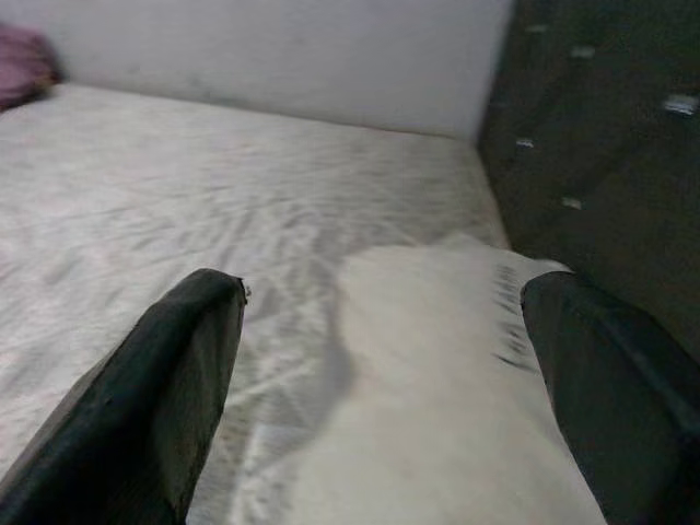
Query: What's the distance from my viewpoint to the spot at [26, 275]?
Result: Looks like 65.6cm.
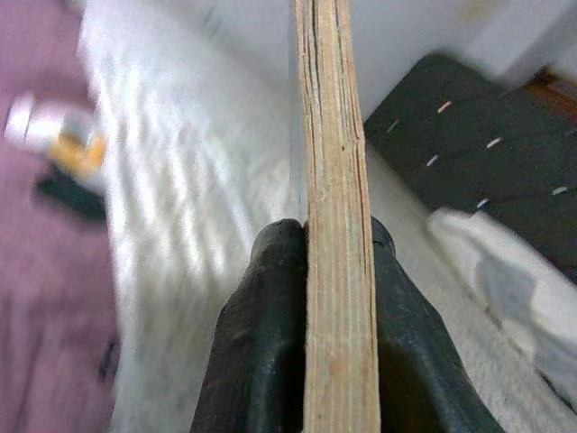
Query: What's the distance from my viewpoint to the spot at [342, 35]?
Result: Looks like 8.0cm.
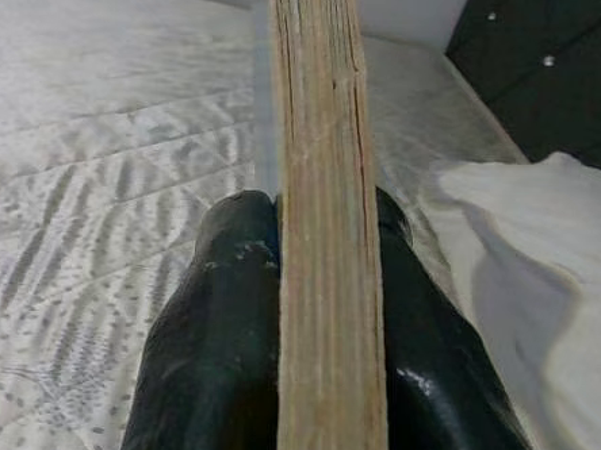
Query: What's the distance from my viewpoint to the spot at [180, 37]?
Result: Looks like 108.0cm.
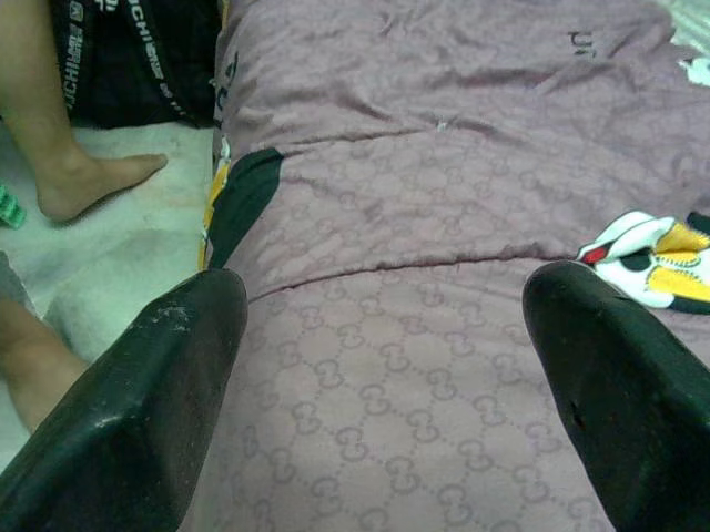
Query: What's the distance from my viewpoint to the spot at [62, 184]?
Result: Looks like 75.4cm.
